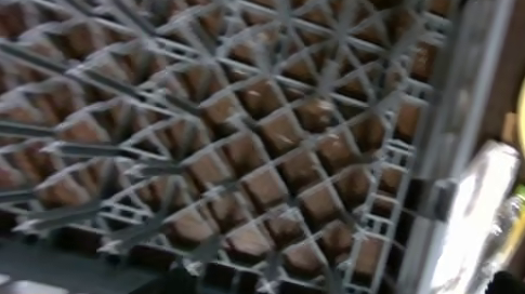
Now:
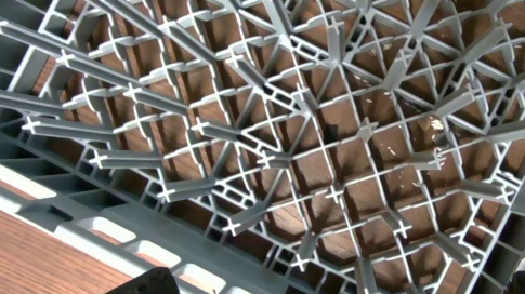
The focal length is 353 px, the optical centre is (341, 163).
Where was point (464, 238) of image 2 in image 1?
[371, 211]
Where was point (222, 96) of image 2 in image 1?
[93, 112]
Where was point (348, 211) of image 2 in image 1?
[252, 206]
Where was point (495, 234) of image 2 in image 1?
[397, 201]
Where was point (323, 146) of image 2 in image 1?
[209, 146]
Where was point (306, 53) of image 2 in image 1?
[175, 53]
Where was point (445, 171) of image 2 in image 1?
[341, 149]
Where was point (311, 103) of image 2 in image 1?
[182, 103]
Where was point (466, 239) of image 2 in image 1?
[373, 212]
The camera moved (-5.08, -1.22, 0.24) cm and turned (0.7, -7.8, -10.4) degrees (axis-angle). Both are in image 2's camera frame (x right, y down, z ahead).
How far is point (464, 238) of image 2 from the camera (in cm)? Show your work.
In image 1: (371, 211)
Lens distortion: small
With the camera's turn undone = (371, 211) rotated by (-0.7, 7.8, 10.4) degrees = (410, 226)
Parallax in x = 410 - 464 = -54 px
Pixels from centre = 410 - 341 = 69 px
Depth = (focal length · move right - pixels from centre · move ahead) / parallax = (353 · (-5.08) - 69 · 0.24) / (-54) = (-1793.24 - 16.56) / (-54) = -1809.8 / (-54) = 33.5 cm
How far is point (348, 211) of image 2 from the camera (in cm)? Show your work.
In image 1: (252, 206)
Lens distortion: small
With the camera's turn undone = (252, 206) rotated by (-0.7, 7.8, 10.4) degrees = (295, 197)
Parallax in x = 295 - 348 = -53 px
Pixels from centre = 295 - 341 = -46 px
Depth = (focal length · move right - pixels from centre · move ahead) / parallax = (353 · (-5.08) - (-46) · 0.24) / (-53) = (-1793.24 - (-11.04)) / (-53) = -1782.2 / (-53) = 33.6 cm
